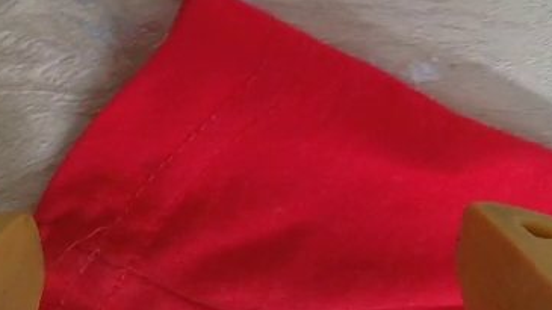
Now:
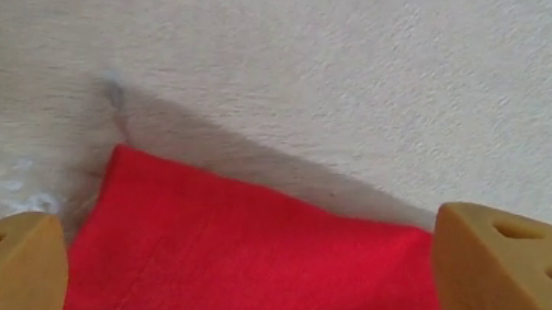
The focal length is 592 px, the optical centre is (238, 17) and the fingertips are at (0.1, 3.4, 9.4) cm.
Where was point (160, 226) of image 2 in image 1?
[232, 83]
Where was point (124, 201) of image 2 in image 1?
[193, 49]
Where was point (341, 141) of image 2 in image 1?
[474, 0]
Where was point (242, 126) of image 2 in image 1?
out of view
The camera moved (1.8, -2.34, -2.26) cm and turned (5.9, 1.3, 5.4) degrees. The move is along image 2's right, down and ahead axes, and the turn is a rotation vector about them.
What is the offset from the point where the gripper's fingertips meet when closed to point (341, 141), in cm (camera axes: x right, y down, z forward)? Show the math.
Match in image 1: (474, 0)
Lens distortion: small
Without the rotation = (474, 0) rotated by (-5.9, -1.3, -5.4) degrees = (459, 39)
Shift in x = 459 − 341 = 118 px
Pixels from centre = 459 − 238 = 221 px
Depth = (focal length × move right − pixels from centre × move ahead) / shift = (592 × 1.8 − 221 × (-2.26)) / 118 = (1065.6 − (-499.46)) / 118 = 1565.06 / 118 = 13.3 cm
Right of the camera = (x − centre x) × depth / focal length = (341 − 238) × 13.3 / 592 = 2.3 cm
Down from the camera = (y − centre y) × depth / focal length = (141 − 17) × 13.3 / 592 = 2.8 cm
From the fingertips = (right, down, depth) − fingertips = (2.3, 2.8, 13.3) − (0.1, 3.4, 9.4) = (2.2, -0.6, 3.9) cm
If I closed now, would that point be between the fingertips? no
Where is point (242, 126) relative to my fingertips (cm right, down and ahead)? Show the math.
Match in image 1: out of view, so can't triangulate
Estimated depth ≈ 12.5 cm
Right of the camera = (x − centre x) × depth / focal length = (242 − 238) × 12.5 / 592 = 0.1 cm
Down from the camera = (y − centre y) × depth / focal length = (126 − 17) × 12.5 / 592 = 2.3 cm
From the fingertips = (right, down, depth) − fingertips = (0.1, 2.3, 12.5) − (0.1, 3.4, 9.4) = (0.0, -1.1, 3.1) cm
If I closed now, would that point be between the fingertips? no
